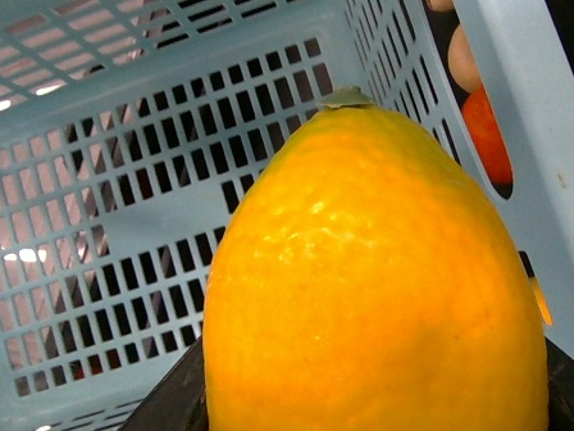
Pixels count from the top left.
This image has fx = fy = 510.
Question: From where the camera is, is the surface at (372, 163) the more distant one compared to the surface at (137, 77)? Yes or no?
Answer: No

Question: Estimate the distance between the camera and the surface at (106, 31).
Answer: 31cm

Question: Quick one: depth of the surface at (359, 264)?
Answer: 6cm

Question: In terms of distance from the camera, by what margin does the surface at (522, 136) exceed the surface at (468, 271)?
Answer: 7cm

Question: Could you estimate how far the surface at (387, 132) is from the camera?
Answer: 7cm

